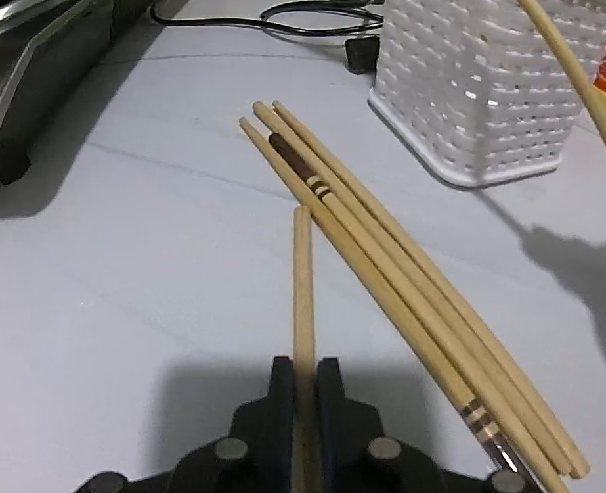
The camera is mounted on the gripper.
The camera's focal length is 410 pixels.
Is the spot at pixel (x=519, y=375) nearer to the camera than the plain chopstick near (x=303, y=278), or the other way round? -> The spot at pixel (x=519, y=375).
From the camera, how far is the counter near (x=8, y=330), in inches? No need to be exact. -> 5 in.
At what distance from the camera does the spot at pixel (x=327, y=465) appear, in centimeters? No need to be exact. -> 8 cm.
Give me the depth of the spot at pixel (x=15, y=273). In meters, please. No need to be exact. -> 0.16 m.
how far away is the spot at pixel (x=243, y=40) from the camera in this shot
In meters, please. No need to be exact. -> 0.32 m.
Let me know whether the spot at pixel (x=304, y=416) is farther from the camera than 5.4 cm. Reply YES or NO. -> YES.
